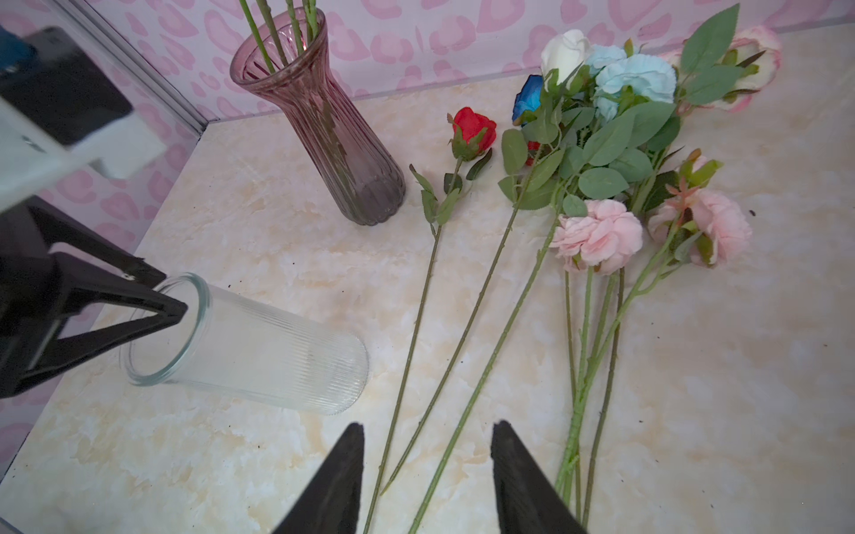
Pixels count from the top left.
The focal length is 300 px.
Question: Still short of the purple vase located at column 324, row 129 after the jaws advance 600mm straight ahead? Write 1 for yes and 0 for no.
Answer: 0

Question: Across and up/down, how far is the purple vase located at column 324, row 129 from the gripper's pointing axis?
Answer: Left: 98mm; up: 69mm.

